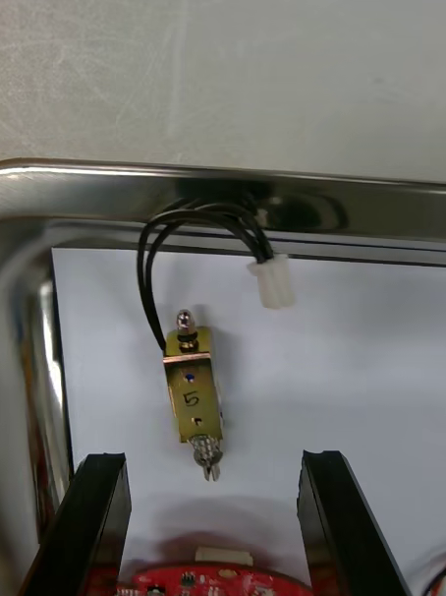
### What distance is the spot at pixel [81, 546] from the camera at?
It's roughly 7.6 centimeters from the lens.

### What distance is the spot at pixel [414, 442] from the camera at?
It's roughly 13.6 centimeters from the lens.

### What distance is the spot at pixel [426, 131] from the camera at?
It's roughly 10.2 centimeters from the lens.

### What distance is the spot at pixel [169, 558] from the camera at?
It's roughly 15.5 centimeters from the lens.

